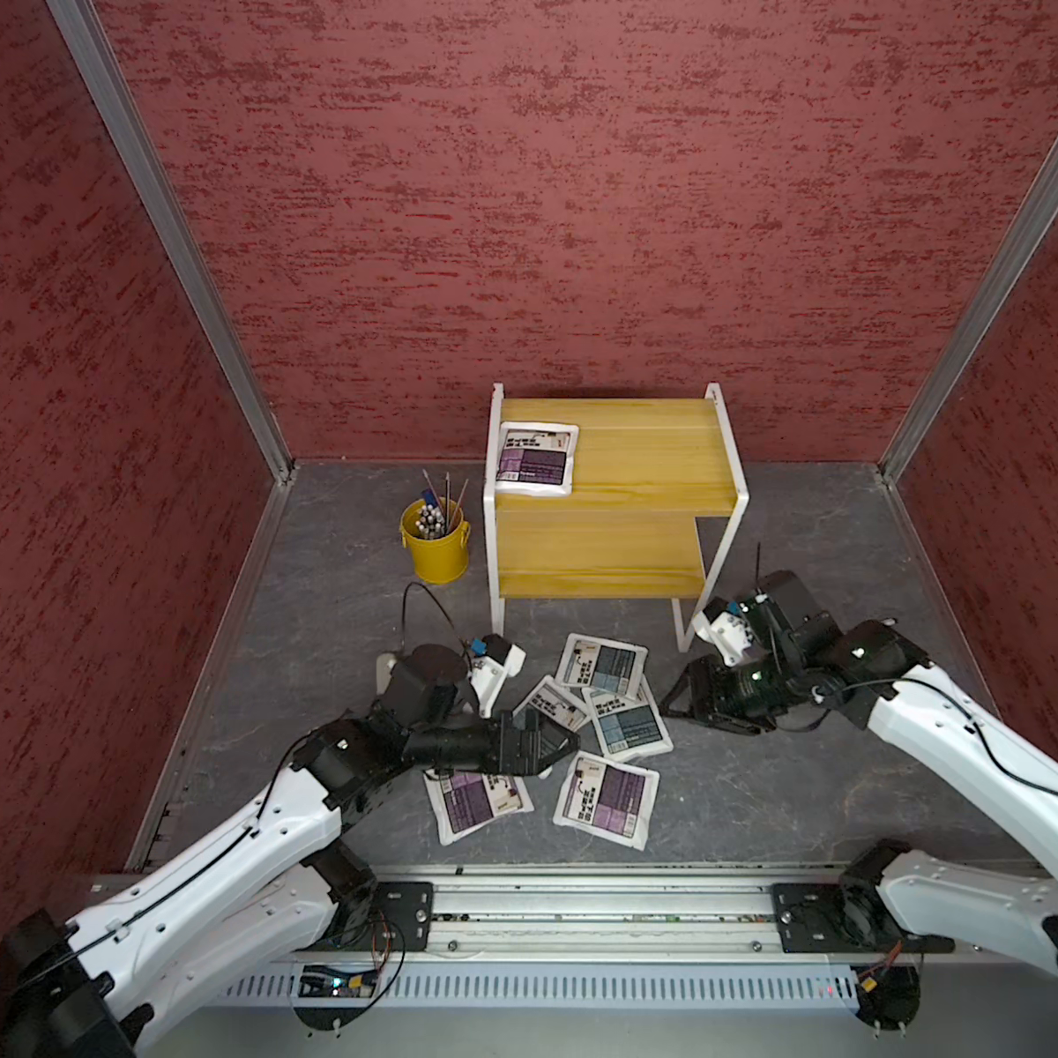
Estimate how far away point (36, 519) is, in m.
0.685
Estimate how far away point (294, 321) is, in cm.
103.7
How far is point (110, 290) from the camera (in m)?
0.793
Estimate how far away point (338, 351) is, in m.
1.077
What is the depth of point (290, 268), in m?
0.966
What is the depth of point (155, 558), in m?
0.883
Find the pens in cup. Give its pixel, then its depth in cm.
(434, 522), 92.5 cm
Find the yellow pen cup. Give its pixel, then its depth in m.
(443, 560), 1.027 m
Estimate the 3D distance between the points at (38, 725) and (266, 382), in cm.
64.0
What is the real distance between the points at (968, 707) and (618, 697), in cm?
49.8
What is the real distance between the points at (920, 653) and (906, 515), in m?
0.795
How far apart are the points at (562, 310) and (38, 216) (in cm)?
65.2
